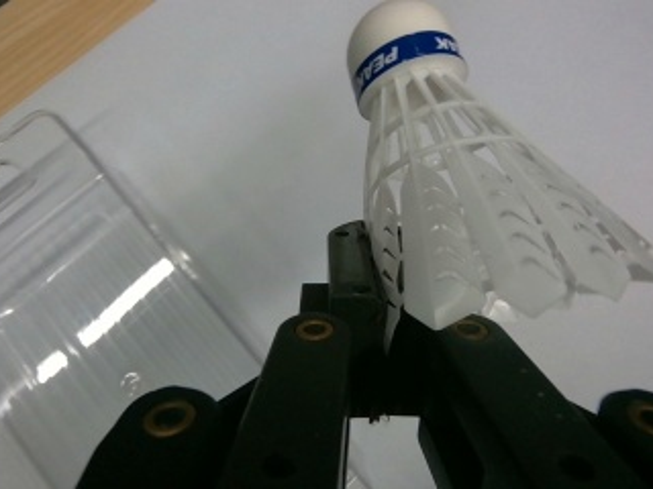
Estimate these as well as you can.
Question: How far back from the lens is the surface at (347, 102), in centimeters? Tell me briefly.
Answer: Roughly 30.5 cm from the viewpoint.

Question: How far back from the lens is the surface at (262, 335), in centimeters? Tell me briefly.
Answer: Roughly 27.3 cm from the viewpoint.

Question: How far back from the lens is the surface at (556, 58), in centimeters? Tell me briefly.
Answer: Roughly 31.5 cm from the viewpoint.

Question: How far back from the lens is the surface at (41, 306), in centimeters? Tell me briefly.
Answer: Roughly 27.4 cm from the viewpoint.

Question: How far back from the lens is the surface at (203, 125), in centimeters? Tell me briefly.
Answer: Roughly 30.0 cm from the viewpoint.

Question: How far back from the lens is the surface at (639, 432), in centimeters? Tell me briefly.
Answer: Roughly 5.6 cm from the viewpoint.

